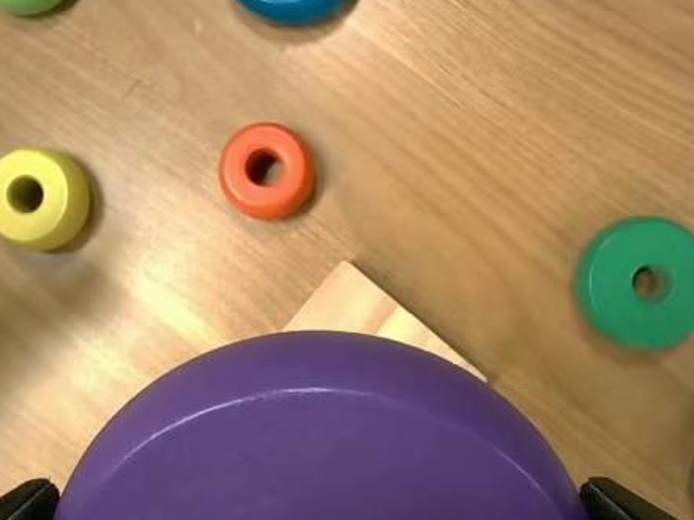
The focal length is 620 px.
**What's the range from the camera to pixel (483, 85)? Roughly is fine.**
293 mm.

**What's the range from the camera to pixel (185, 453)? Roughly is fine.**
72 mm.

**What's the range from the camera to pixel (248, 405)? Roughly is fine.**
72 mm.

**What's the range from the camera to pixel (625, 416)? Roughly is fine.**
286 mm.

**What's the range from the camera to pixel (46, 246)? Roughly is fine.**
282 mm.

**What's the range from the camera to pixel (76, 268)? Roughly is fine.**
294 mm.

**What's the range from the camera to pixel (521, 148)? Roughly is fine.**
291 mm.

